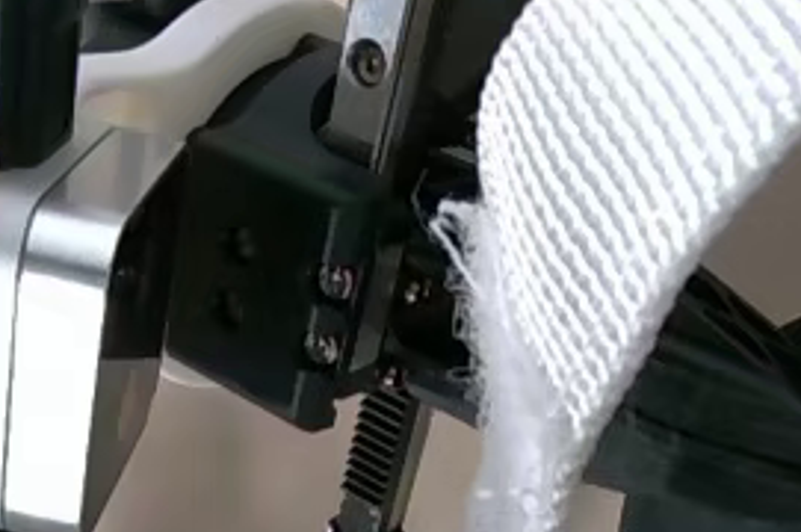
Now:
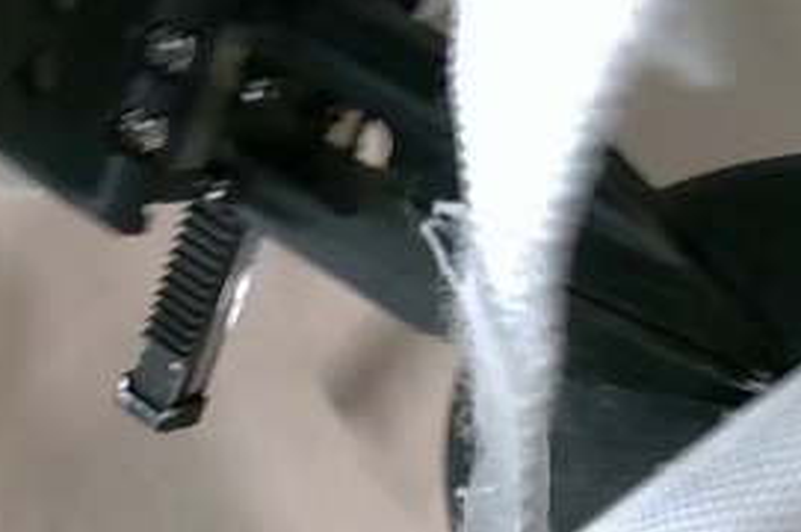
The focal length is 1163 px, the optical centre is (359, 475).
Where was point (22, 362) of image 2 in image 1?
[241, 500]
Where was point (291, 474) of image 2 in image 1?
out of view
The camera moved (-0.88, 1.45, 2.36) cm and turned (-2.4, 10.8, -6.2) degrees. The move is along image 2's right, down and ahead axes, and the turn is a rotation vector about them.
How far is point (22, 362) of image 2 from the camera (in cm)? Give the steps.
Same point in image 1: (241, 500)
Lens distortion: small
Corrected for the turn = (241, 500) rotated by (2.4, -10.8, 6.2) degrees = (13, 426)
Disparity in y = 426 − 362 = 64 px
Pixels from centre = 426 − 475 = -49 px
Depth = (focal length × move down − pixels from centre × move ahead) / disparity = (1163 × 1.45 − (-49) × 2.36) / 64 = (1686.35 − (-115.64)) / 64 = 1801.99 / 64 = 28.2 cm
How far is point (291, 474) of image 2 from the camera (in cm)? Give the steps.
Same point in image 1: out of view, so can't triangulate
Estimated depth ≈ 21.7 cm
